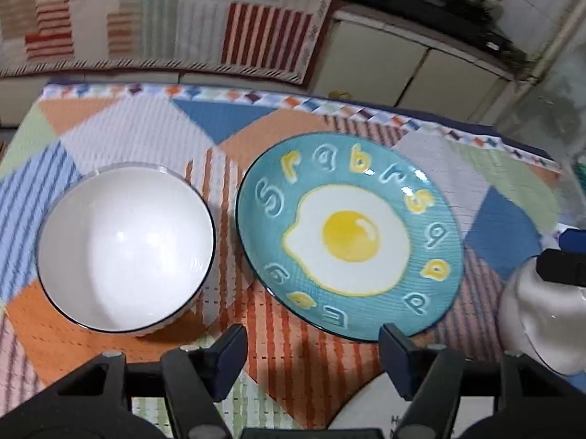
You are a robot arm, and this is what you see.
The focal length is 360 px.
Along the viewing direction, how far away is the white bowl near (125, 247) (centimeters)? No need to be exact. Somewhere near 24 centimeters.
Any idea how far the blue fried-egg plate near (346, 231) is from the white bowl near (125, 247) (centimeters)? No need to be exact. Roughly 18 centimeters in a straight line.
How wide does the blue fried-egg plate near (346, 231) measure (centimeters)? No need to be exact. Roughly 19 centimeters.
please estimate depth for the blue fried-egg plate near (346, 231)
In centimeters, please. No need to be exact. About 30 centimeters.
